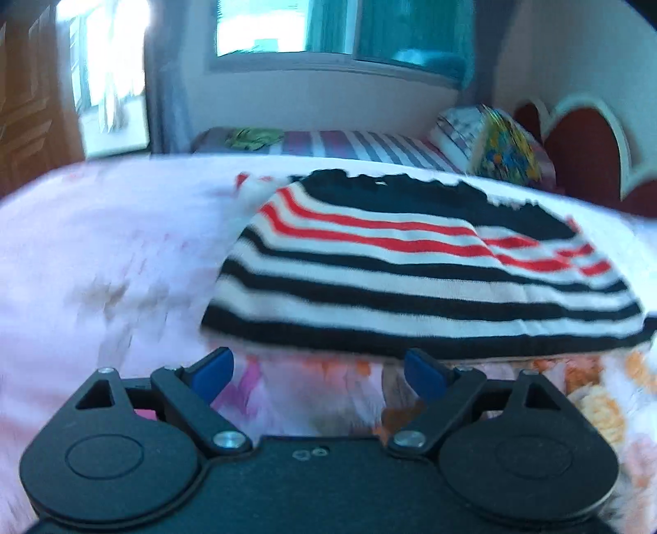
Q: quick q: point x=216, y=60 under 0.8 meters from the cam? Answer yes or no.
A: no
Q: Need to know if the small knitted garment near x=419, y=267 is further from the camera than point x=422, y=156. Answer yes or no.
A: no
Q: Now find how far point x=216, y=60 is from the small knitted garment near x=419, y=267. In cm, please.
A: 178.3 centimeters
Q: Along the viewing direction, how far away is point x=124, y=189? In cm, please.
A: 31.8 centimeters
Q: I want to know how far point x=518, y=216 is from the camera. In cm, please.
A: 33.6 centimeters
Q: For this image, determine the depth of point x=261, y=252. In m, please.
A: 0.216 meters
